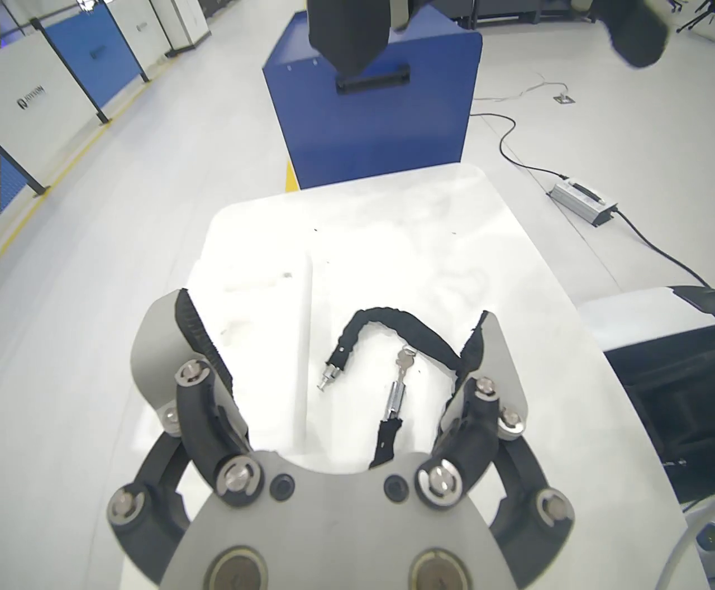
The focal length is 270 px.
Relative to the camera, pixel 99,529 sits at a depth of 800 millimetres.
Pixel 158,76 lies at roughly 3871 millimetres from the camera.
From the viewpoint of this photo, pixel 495,351 is 96 millimetres away.
